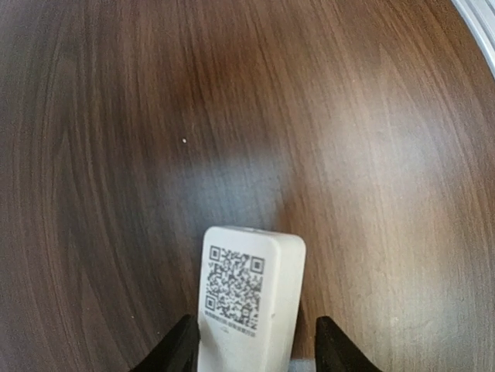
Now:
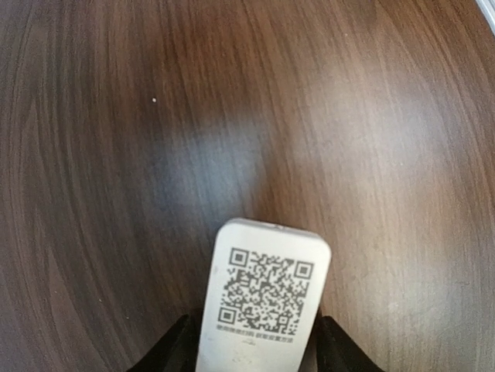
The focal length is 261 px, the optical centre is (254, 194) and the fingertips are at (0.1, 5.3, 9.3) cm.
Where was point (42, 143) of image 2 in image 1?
[76, 174]
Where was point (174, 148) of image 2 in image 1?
[204, 185]
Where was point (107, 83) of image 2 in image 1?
[139, 122]
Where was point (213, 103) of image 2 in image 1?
[238, 146]
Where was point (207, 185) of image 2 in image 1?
[234, 219]
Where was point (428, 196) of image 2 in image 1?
[425, 224]
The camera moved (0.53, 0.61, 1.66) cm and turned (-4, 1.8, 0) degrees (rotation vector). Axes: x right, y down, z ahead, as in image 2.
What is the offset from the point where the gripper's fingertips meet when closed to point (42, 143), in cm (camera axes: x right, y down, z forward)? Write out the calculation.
Same point in image 1: (76, 174)
Lens distortion: too large to triangulate
Estimated depth ~ 10.2 cm
Right of the camera ~ -10.9 cm
Down from the camera ~ -2.6 cm
From the fingertips = (right, down, depth) - fingertips = (-10.9, -2.6, 10.2) - (0.1, 5.3, 9.3) = (-11.0, -7.9, 0.9) cm
Between the fingers? no
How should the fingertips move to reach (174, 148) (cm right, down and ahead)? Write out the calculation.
Same point in image 1: (204, 185)
Lens distortion: too large to triangulate
Estimated depth ~ 9.8 cm
Right of the camera = (x - centre x) * depth / focal length = (174 - 254) * 9.8 / 261 = -3.0 cm
Down from the camera = (y - centre y) * depth / focal length = (148 - 194) * 9.8 / 261 = -1.7 cm
From the fingertips = (right, down, depth) - fingertips = (-3.0, -1.7, 9.8) - (0.1, 5.3, 9.3) = (-3.1, -7.0, 0.5) cm
Between the fingers? no
